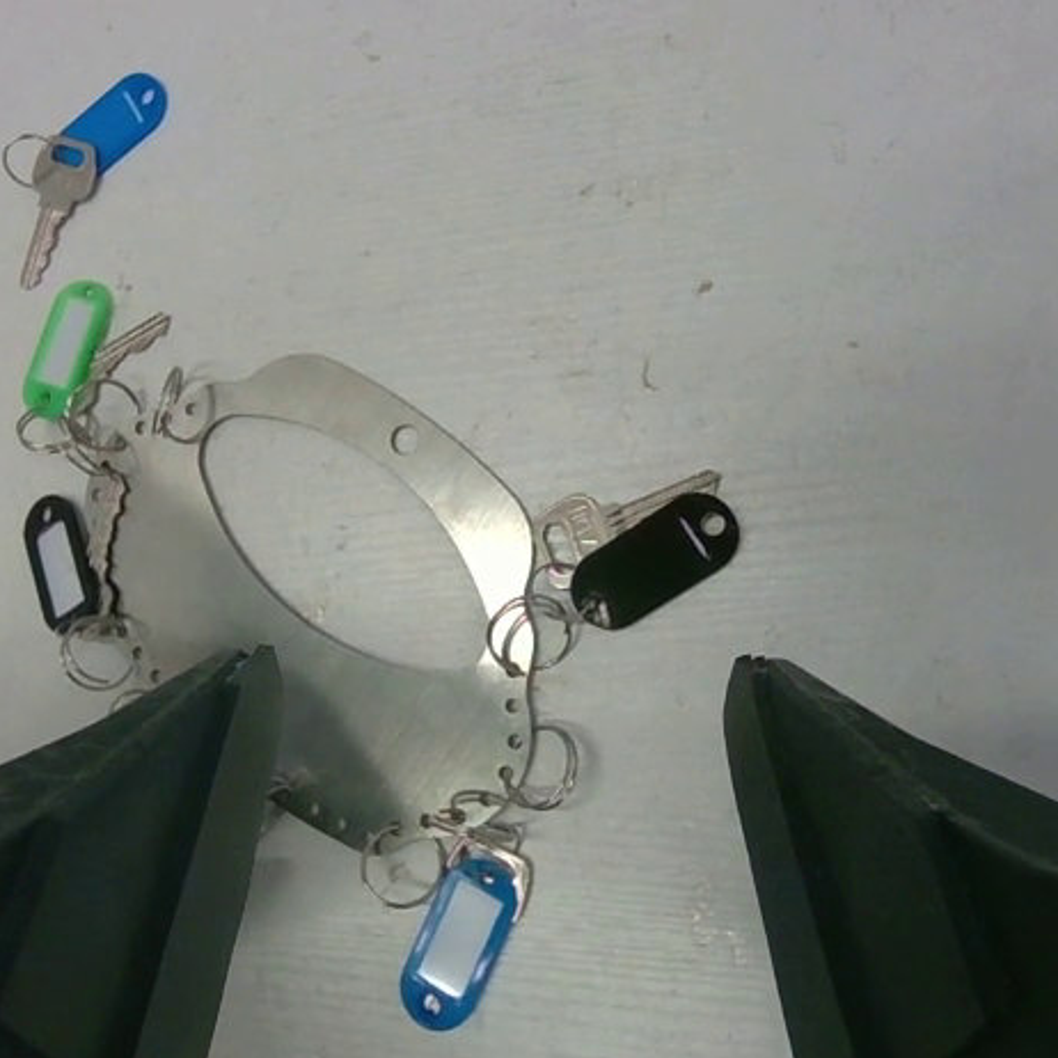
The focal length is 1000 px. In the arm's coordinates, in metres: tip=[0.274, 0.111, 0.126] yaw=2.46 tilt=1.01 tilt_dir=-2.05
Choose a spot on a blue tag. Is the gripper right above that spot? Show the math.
Blue tag: pixel (475, 905)
Where the gripper would land: (646, 661)
Offset right in the picture ≈ -0.046 m
Offset up in the picture ≈ -0.067 m
Picture right, in the arm's axes = (cos(yaw), sin(yaw)) = (cos(2.46), sin(2.46)) = (-0.777, 0.630)
Picture up, in the arm's axes = (-sin(yaw), cos(yaw)) = (-0.630, -0.777)
Move = offset right * picture right + offset up * picture up = -0.046 * (-0.777, 0.630) + (-0.067) * (-0.630, -0.777) = (0.078, 0.023) m
Target = tip + move = (0.274, 0.111) + (0.078, 0.023) = (0.352, 0.134) m
Distance to move = sqrt(0.078^2 + 0.023^2) = 0.081 m
Lined up (within 0.02 m)? 0.081 >= 0.02, so no
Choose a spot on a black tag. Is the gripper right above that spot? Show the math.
Black tag: pixel (665, 555)
Where the gripper would land: (646, 661)
Offset right in the picture ≈ 0.007 m
Offset up in the picture ≈ 0.028 m
Picture right, in the arm's axes = (cos(yaw), sin(yaw)) = (cos(2.46), sin(2.46)) = (-0.777, 0.630)
Picture up, in the arm's axes = (-sin(yaw), cos(yaw)) = (-0.630, -0.777)
Move = offset right * picture right + offset up * picture up = 0.007 * (-0.777, 0.630) + 0.028 * (-0.630, -0.777) = (-0.023, -0.017) m
Target = tip + move = (0.274, 0.111) + (-0.023, -0.017) = (0.251, 0.094) m
Distance to move = sqrt((-0.023)^2 + (-0.017)^2) = 0.029 m
Lined up (within 0.02 m)? 0.029 >= 0.02, so no
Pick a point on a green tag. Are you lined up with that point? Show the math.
Green tag: pixel (79, 319)
Where the gripper would land: (646, 661)
Offset right in the picture ≈ -0.189 m
Offset up in the picture ≈ 0.112 m
Picture right, in the arm's axes = (cos(yaw), sin(yaw)) = (cos(2.46), sin(2.46)) = (-0.777, 0.630)
Picture up, in the arm's axes = (-sin(yaw), cos(yaw)) = (-0.630, -0.777)
Move = offset right * picture right + offset up * picture up = -0.189 * (-0.777, 0.630) + 0.112 * (-0.630, -0.777) = (0.076, -0.206) m
Target = tip + move = (0.274, 0.111) + (0.076, -0.206) = (0.350, -0.095) m
Distance to move = sqrt(0.076^2 + (-0.206)^2) = 0.220 m
Lined up (within 0.02 m)? 0.220 >= 0.02, so no
